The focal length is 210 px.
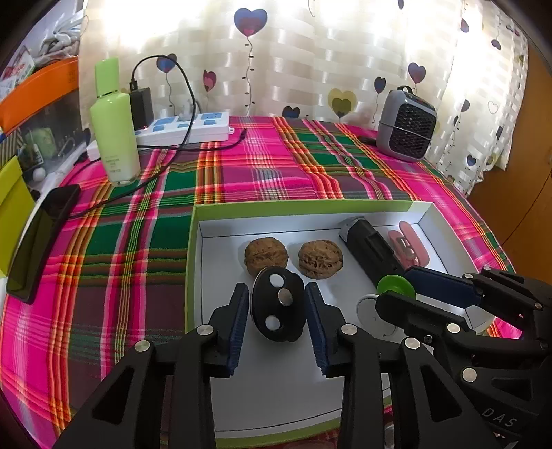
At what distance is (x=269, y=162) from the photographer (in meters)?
0.26

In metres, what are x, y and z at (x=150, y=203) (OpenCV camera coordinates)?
(-0.127, -0.031, 0.187)

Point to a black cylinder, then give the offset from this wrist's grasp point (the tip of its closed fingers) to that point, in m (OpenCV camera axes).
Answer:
(371, 247), offset (0.075, -0.025, 0.024)

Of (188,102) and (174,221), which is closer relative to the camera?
(174,221)

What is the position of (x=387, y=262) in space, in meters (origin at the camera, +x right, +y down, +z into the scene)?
(0.086, 0.021, 0.146)

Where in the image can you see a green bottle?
(116, 124)

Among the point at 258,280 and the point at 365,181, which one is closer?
the point at 258,280

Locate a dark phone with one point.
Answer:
[41,242]

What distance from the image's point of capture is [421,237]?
0.655 ft

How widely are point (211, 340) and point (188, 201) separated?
154mm

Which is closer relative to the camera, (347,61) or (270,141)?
(270,141)

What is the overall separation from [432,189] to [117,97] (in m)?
0.46

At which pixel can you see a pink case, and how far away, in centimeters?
(409, 247), 16.1 centimeters

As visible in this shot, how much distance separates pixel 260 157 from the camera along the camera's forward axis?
10.28 inches

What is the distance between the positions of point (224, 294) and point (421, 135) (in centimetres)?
40.7

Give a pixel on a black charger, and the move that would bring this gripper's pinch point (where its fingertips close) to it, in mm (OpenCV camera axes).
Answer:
[141, 108], offset (-203, -226, 102)

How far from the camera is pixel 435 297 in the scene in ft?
0.35

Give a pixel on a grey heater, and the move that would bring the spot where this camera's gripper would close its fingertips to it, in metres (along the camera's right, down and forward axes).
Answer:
(407, 126), offset (0.232, -0.225, 0.155)

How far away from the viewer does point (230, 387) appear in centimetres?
9.8

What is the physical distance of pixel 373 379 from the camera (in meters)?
0.05

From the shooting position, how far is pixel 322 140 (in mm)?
335

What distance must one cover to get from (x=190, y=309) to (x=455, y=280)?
156mm

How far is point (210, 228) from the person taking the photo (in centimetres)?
15.8
